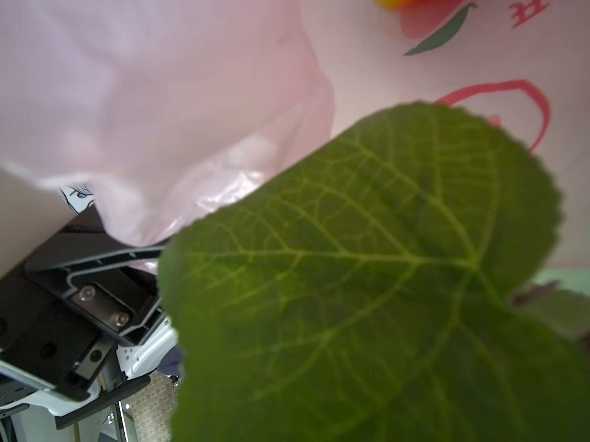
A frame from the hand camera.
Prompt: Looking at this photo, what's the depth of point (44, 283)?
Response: 10.4 cm.

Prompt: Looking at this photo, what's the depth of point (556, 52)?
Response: 13.7 cm.

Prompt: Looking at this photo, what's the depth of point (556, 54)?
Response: 13.7 cm.

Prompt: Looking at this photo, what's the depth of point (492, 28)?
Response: 15.1 cm.

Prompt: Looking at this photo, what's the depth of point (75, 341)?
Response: 11.6 cm.

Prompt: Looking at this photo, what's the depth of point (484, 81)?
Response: 15.9 cm.

